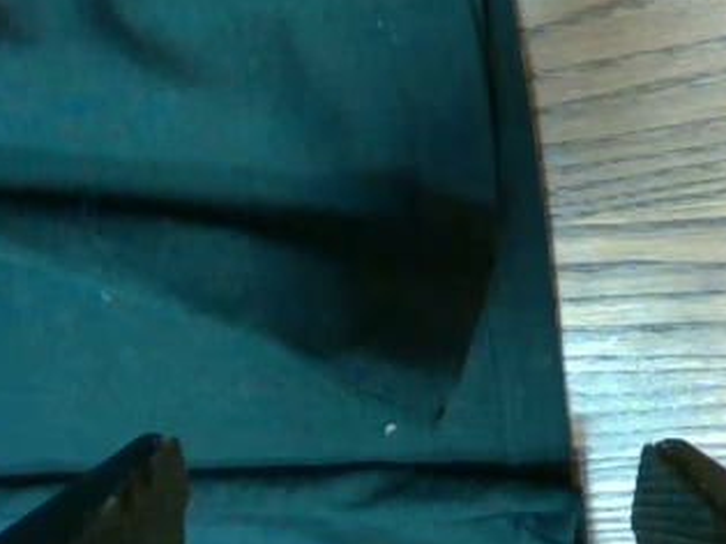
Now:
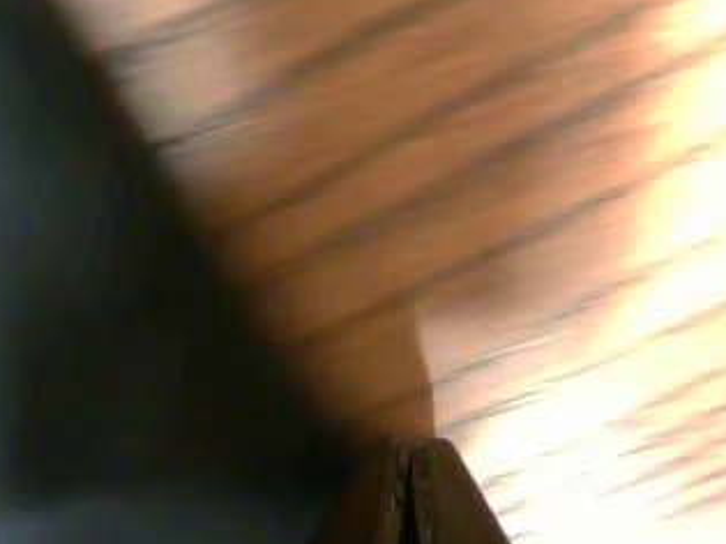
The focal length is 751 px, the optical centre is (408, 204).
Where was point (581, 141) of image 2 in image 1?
out of view
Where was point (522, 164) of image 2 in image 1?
out of view
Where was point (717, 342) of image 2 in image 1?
out of view
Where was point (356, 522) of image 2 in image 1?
on the gripper
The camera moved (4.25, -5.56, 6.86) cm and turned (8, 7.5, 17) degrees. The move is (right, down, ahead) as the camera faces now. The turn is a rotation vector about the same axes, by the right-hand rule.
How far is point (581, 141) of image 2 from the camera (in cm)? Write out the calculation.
Match in image 1: out of view, so can't triangulate
Estimated depth ≈ 9.1 cm
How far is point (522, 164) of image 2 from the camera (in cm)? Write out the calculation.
Match in image 1: out of view, so can't triangulate
Estimated depth ≈ 9.1 cm
